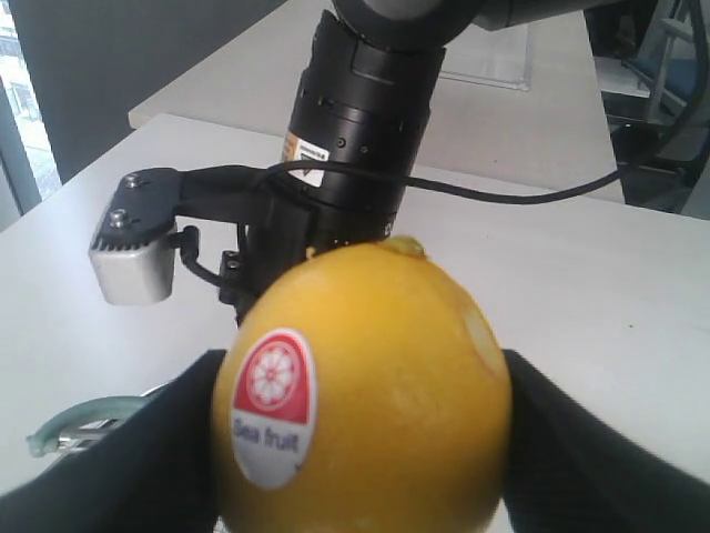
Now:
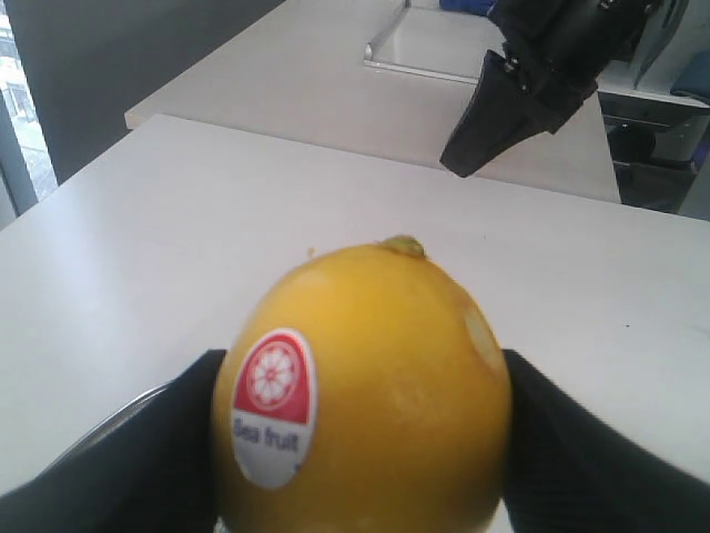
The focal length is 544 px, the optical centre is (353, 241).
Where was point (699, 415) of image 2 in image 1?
[702, 416]
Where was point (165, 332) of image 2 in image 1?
[167, 331]
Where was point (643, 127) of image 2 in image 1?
[645, 126]
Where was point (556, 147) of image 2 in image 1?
[559, 146]
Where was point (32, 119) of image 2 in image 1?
[36, 118]
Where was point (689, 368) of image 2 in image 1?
[692, 368]
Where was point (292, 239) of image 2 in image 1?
hidden
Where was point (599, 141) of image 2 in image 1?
[602, 140]
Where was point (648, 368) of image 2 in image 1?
[651, 368]
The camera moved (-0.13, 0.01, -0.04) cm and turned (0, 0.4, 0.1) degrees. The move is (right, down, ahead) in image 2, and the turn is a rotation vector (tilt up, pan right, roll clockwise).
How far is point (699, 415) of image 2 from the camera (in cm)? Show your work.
Match in image 1: (702, 416)
Lens distortion: small
With the camera's turn undone = (702, 416) rotated by (0, -0.4, -0.1) degrees = (697, 415)
Parallax in x = 697 - 699 = -2 px, too small to triangulate
Estimated depth ≈ 34.7 cm
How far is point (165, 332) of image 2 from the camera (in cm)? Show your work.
Match in image 1: (167, 331)
Lens distortion: small
With the camera's turn undone = (167, 331) rotated by (0, -0.4, -0.1) degrees = (163, 332)
Parallax in x = 163 - 165 = -2 px, too small to triangulate
Estimated depth ≈ 37.8 cm
